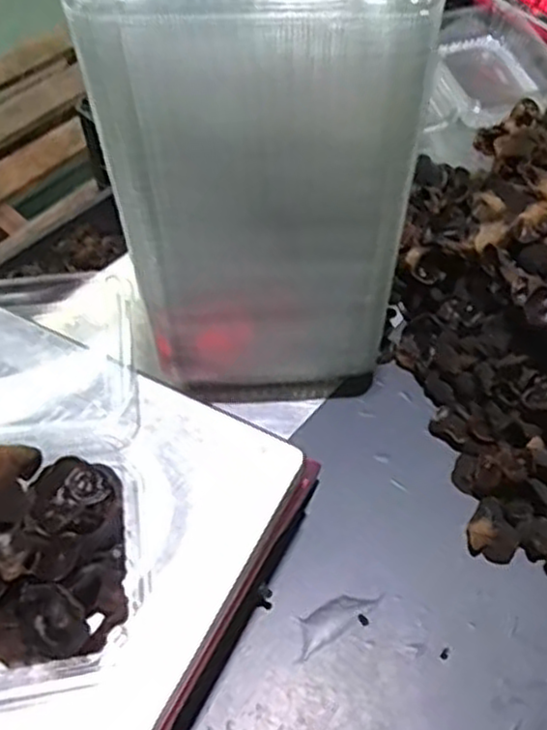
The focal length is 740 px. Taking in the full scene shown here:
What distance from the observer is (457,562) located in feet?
1.75

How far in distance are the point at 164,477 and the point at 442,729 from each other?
25.0 centimetres

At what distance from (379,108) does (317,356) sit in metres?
0.23

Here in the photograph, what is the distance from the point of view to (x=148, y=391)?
0.49 metres

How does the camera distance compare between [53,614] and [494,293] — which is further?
[494,293]

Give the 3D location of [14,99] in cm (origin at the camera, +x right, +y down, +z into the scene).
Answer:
(-56.6, -58.9, 173.6)

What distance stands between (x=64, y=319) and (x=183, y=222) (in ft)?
0.76

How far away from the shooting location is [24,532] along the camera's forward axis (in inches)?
15.53

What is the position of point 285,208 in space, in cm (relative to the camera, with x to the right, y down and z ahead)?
(0.8, -9.1, 43.4)

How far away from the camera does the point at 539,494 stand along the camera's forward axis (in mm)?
523

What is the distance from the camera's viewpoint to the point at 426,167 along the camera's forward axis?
0.70 m

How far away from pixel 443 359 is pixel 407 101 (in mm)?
258

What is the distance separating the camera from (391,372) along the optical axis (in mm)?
626

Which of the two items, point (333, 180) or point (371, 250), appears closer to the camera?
point (333, 180)

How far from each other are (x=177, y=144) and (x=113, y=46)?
0.06m

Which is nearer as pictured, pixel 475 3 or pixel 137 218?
pixel 137 218

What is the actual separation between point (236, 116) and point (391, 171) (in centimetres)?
9.8

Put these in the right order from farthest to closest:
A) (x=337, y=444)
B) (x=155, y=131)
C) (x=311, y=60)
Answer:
1. (x=337, y=444)
2. (x=155, y=131)
3. (x=311, y=60)

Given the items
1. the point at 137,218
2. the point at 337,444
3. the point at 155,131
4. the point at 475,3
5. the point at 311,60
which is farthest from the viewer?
the point at 475,3

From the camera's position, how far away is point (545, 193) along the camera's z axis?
59.9cm

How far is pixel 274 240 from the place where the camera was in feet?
1.51

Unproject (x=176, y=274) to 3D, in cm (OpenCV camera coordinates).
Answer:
(-6.1, -5.8, 49.0)

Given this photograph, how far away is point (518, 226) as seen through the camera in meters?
0.56
